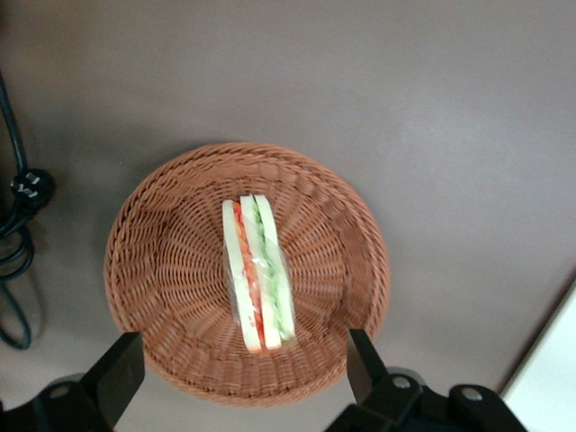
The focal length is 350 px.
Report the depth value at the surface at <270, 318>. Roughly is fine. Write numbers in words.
Thirty centimetres.
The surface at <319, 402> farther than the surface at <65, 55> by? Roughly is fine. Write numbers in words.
Ten centimetres.
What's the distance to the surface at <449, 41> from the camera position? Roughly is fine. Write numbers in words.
Thirty-five centimetres.
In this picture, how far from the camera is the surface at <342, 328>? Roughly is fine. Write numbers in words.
Thirty-nine centimetres.
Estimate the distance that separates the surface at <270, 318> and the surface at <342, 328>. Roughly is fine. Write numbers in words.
Thirteen centimetres.
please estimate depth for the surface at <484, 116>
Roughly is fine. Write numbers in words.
Thirty-seven centimetres.
